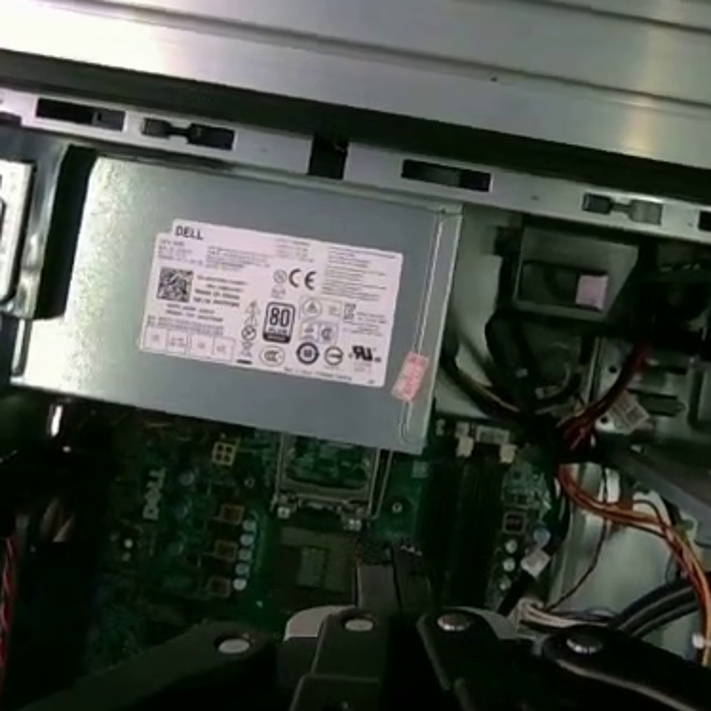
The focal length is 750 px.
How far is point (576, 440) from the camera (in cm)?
33.4
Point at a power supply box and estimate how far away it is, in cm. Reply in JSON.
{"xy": [261, 303], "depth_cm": 23.6}
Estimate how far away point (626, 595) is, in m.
0.395
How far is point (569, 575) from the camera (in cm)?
37.6
